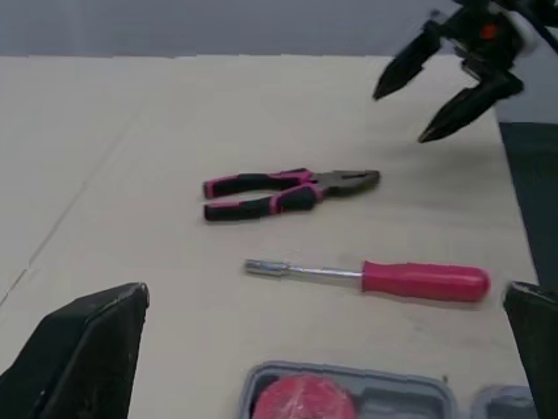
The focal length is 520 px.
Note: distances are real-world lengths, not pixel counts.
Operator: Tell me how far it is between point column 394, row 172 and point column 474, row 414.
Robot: roughly 24.7 cm
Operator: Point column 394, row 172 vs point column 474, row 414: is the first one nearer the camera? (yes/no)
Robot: no
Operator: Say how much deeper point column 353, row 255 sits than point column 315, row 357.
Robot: roughly 7.0 cm
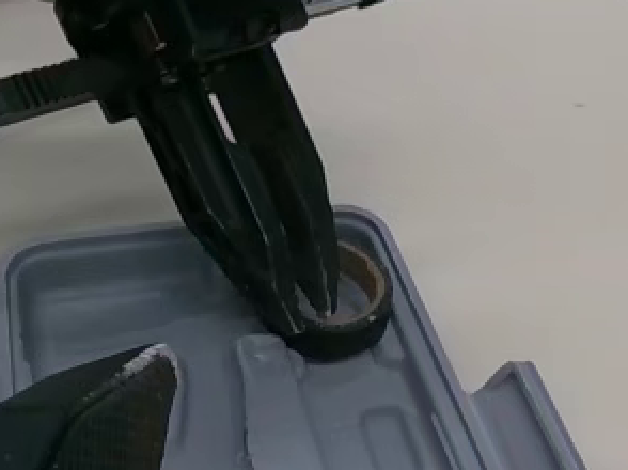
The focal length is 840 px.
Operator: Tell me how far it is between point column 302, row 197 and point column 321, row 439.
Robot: roughly 6.7 cm
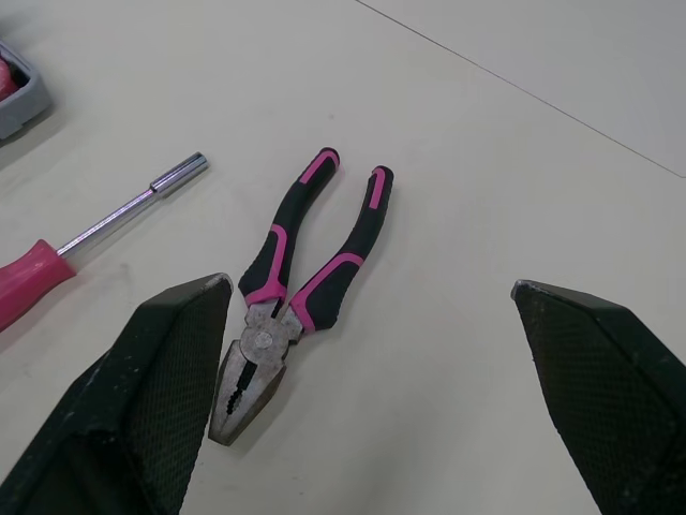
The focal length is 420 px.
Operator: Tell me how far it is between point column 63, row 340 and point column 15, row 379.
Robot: roughly 2.3 cm
